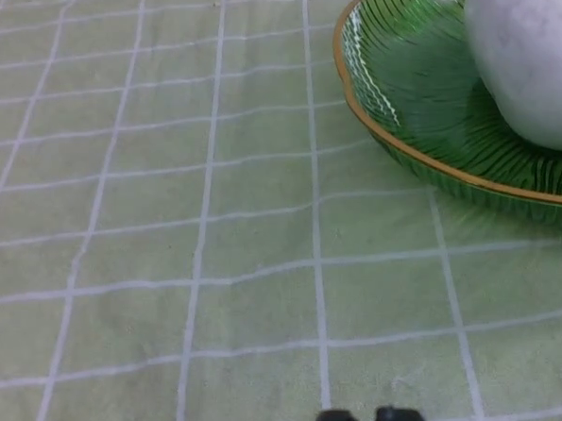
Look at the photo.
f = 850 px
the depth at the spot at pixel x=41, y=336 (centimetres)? About 31.8 centimetres.
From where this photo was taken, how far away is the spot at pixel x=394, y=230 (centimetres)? The spot at pixel x=394, y=230 sits about 33.1 centimetres away.
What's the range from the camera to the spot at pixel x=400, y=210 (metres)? 0.340 metres or so.
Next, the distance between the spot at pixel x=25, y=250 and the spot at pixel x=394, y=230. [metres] Estimated: 0.152 metres.
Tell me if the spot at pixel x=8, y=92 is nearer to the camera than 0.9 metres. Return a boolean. true
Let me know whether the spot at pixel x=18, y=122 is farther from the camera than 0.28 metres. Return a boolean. true
